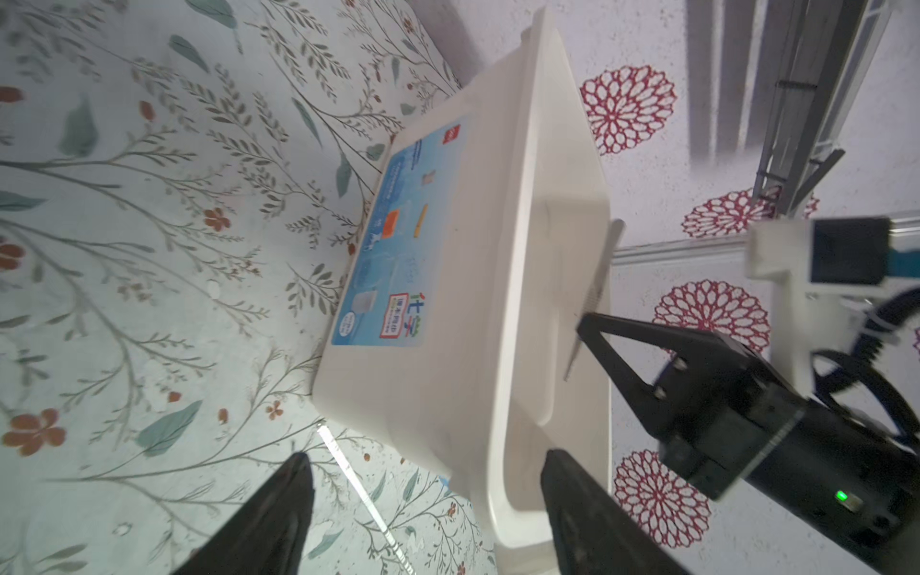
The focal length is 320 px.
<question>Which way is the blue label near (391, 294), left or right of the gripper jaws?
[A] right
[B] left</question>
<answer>B</answer>
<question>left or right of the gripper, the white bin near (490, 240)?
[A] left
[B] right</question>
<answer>B</answer>
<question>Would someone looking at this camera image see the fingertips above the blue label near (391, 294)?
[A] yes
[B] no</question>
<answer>B</answer>
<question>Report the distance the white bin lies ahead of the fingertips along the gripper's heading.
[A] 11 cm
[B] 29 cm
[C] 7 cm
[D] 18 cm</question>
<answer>A</answer>
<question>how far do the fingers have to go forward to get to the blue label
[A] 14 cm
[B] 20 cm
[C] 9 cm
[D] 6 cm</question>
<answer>A</answer>
